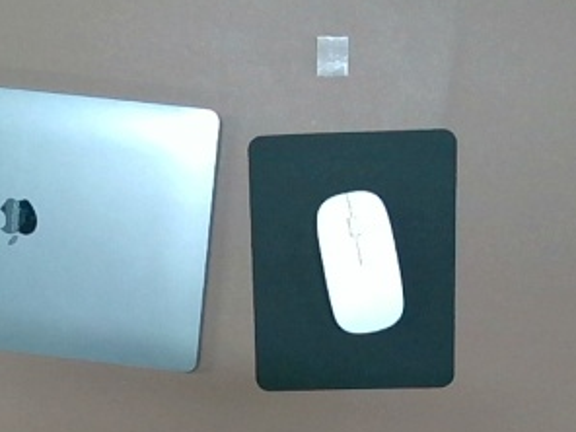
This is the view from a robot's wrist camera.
Cropping steadily from the left border, which object starts losing pixels first: the mouse located at (353, 220) or the laptop located at (16, 220)?
=> the laptop
Sweeping your eyes left to right across the picture, which one do you see second, the laptop located at (16, 220) or the mouse located at (353, 220)?
=> the mouse
If a camera held a short fixed distance away must tile images to capture a whole object, which of the mouse located at (353, 220) or the laptop located at (16, 220) would need more tiles?
=> the laptop
